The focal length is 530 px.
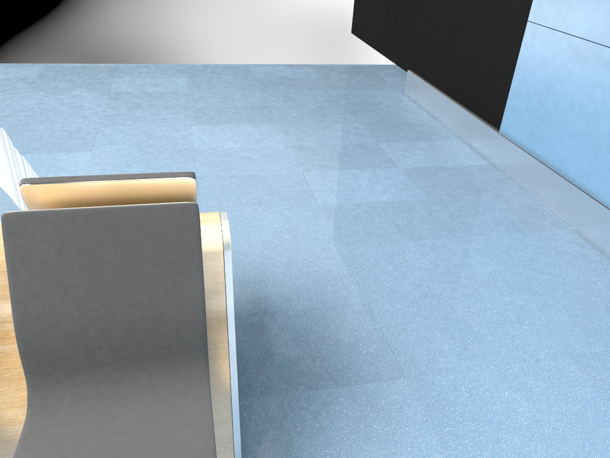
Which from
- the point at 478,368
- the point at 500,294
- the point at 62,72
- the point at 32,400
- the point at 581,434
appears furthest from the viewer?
the point at 62,72

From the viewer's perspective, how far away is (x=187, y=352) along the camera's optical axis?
1.52 m

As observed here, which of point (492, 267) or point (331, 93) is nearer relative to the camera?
point (492, 267)

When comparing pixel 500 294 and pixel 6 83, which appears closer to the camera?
pixel 500 294

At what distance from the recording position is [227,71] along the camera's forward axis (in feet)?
19.6

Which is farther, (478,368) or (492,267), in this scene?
(492,267)

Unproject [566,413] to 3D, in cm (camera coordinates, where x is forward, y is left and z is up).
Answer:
(202, -100, -71)

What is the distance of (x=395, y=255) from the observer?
290 cm

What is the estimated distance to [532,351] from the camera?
2.31 m

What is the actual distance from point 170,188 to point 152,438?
2.31ft

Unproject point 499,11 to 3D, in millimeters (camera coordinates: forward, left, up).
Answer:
(4496, -1655, 1853)

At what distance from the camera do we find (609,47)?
297 cm

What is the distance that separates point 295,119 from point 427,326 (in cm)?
278

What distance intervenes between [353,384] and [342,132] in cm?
282

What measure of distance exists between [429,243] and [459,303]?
1.80 feet

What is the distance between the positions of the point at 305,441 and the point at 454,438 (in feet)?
1.76

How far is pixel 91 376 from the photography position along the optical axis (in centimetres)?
148

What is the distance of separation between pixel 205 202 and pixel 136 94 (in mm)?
2319

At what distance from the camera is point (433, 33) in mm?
5679

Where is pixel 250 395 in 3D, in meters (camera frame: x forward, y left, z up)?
(2.01, 0.21, -0.63)

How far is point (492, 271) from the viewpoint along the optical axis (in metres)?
2.83

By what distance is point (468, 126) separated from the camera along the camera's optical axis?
440 cm

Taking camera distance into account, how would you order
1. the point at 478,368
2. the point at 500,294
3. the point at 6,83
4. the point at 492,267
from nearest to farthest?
the point at 478,368 < the point at 500,294 < the point at 492,267 < the point at 6,83
